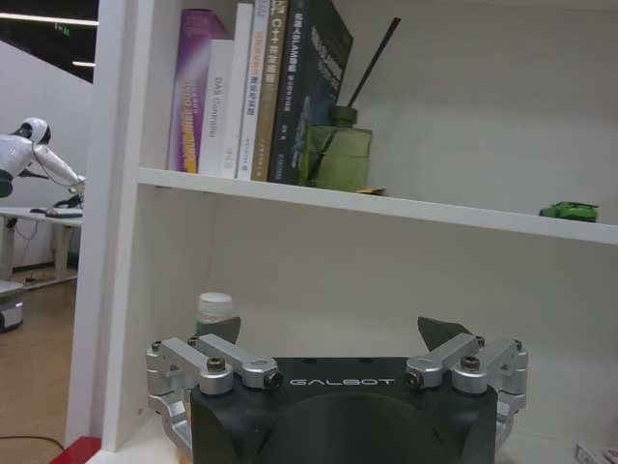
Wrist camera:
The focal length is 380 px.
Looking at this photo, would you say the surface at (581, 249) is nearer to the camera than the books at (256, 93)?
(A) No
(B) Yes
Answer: (A) No
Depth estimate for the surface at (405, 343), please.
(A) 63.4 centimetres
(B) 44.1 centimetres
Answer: (A) 63.4 centimetres
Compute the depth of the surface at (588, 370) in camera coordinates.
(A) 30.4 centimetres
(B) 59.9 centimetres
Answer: (B) 59.9 centimetres
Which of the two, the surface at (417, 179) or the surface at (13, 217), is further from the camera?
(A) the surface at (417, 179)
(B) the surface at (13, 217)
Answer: (B) the surface at (13, 217)
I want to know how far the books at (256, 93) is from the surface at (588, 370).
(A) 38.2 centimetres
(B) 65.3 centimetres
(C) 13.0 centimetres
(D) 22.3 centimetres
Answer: (B) 65.3 centimetres
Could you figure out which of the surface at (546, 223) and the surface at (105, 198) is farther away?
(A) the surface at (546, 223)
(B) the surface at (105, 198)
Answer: (B) the surface at (105, 198)
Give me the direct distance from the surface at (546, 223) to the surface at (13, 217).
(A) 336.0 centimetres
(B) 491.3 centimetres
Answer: (A) 336.0 centimetres
